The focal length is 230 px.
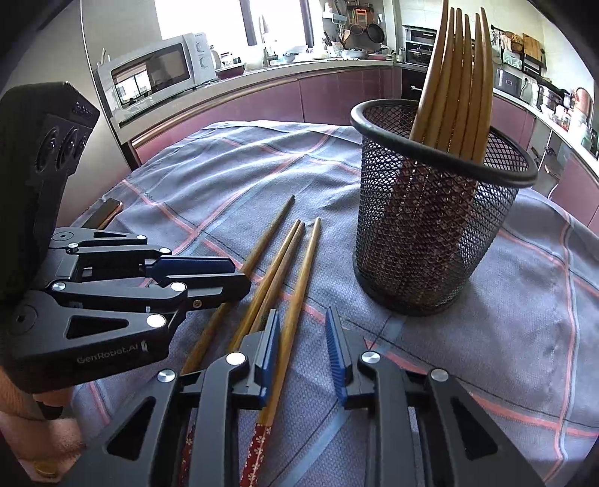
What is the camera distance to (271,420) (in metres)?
0.10

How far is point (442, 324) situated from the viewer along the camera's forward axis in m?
0.11

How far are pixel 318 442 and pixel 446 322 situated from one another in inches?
3.88

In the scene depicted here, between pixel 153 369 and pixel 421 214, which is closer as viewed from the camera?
pixel 421 214

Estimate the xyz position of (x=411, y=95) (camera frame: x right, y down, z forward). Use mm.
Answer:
(996, -1471, 1502)

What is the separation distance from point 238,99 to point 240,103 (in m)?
0.02

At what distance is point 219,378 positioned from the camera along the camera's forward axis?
0.07 metres

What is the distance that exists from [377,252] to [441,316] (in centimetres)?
6.0

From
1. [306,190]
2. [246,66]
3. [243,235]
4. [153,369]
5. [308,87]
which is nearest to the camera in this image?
[153,369]

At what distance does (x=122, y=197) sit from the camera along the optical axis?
26.9 cm

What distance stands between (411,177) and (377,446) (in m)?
0.08

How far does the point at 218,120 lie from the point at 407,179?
2.437 ft

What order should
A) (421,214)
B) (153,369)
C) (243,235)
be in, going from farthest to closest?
1. (243,235)
2. (153,369)
3. (421,214)

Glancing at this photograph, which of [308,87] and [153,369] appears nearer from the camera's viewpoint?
[153,369]

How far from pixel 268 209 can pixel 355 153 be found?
5.22 inches

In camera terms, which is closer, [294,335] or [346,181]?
[294,335]

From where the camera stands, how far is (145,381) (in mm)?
110

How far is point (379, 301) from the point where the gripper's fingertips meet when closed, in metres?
0.05

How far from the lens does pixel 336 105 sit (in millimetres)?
1072

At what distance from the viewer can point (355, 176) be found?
0.22 meters

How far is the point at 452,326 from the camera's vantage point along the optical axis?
112mm

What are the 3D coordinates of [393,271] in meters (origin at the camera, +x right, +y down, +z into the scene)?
(0.047, 0.006, 0.109)

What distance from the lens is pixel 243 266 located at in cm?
15.7

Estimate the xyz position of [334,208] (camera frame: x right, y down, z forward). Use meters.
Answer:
(0.028, -0.042, 0.187)

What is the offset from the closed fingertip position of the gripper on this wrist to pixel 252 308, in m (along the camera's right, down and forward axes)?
(-0.030, -0.007, 0.005)

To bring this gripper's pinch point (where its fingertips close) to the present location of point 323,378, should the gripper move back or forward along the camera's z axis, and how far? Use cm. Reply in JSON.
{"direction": "back", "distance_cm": 2.1}

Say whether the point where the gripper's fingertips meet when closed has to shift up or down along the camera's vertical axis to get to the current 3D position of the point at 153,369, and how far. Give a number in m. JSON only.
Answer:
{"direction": "down", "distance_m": 0.036}
